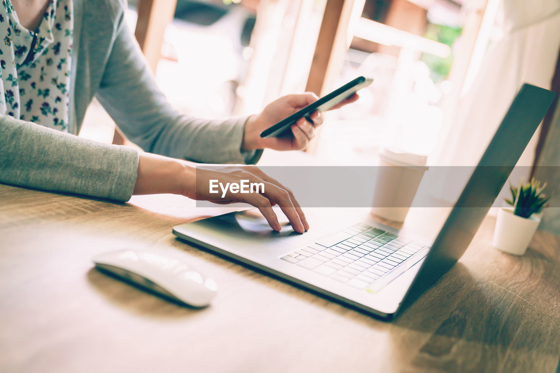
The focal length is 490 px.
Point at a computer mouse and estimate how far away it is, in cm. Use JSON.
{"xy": [159, 274], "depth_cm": 37.1}
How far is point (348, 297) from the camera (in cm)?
41.8
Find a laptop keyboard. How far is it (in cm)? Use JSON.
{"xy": [359, 256], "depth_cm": 51.3}
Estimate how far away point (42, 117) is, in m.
0.732
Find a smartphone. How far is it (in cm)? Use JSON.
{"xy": [317, 106], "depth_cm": 63.0}
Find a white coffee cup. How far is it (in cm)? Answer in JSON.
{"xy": [397, 183], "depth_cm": 71.2}
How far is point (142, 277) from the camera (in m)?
0.371
